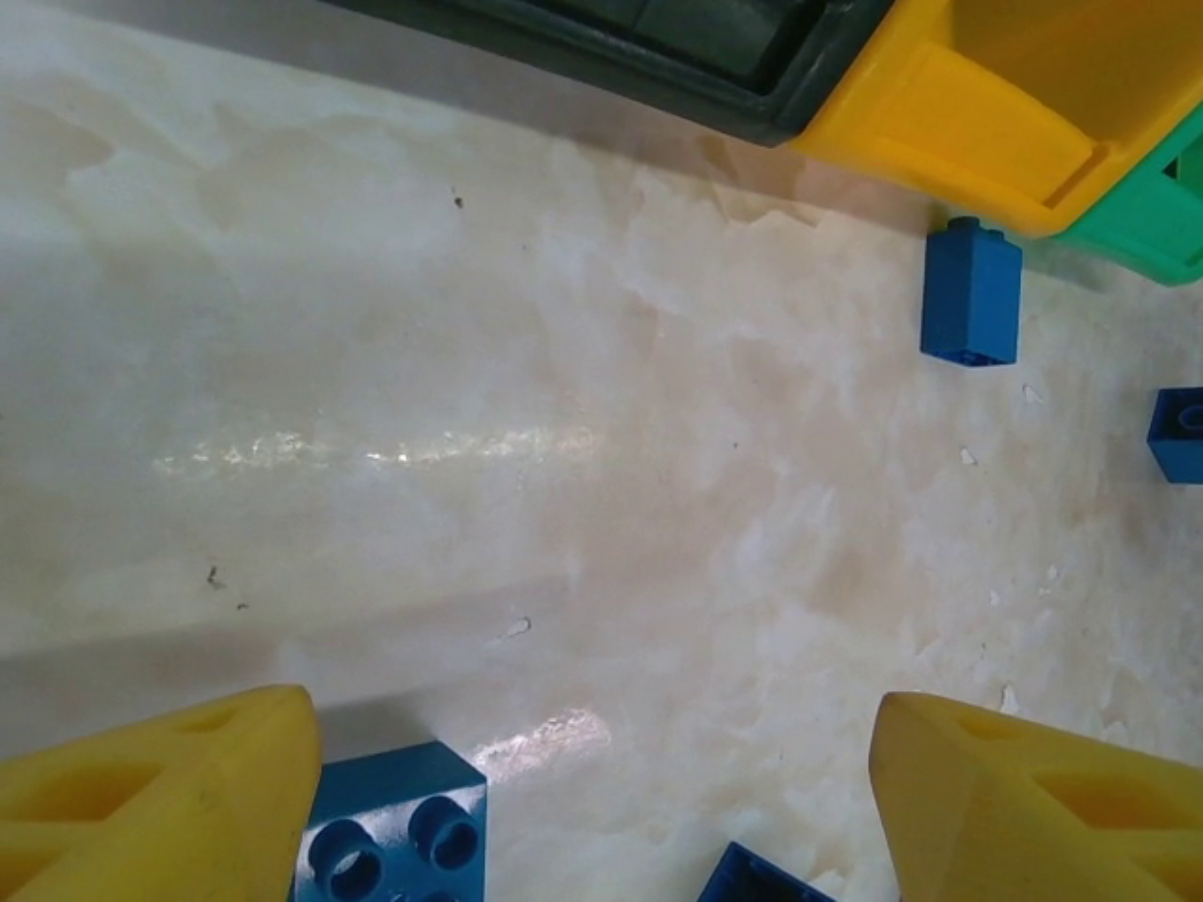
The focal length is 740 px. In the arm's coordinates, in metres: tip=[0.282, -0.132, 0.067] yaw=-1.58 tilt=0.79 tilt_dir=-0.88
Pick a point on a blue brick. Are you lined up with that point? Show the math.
Blue brick: pixel (386, 827)
Going straight down, the gripper lands at: (416, 647)
Offset right in the image ≈ -0.013 m
Offset up in the image ≈ -0.023 m
Image right, in the arm's axes = (cos(yaw), sin(yaw)) = (cos(-1.58), sin(-1.58)) = (-0.009, -1.000)
Image up, in the arm's axes = (-sin(yaw), cos(yaw)) = (1.000, -0.009)
Move = offset right × image right + offset up × image up = -0.013 × (-0.009, -1.000) + (-0.023) × (1.000, -0.009) = (-0.023, 0.013) m
Goal = tip + move = (0.282, -0.132) + (-0.023, 0.013) = (0.259, -0.119) m
Distance to move = √((-0.023)² + 0.013²) = 0.026 m
Lined up (within 0.02 m)? 0.026 ≥ 0.02, so no
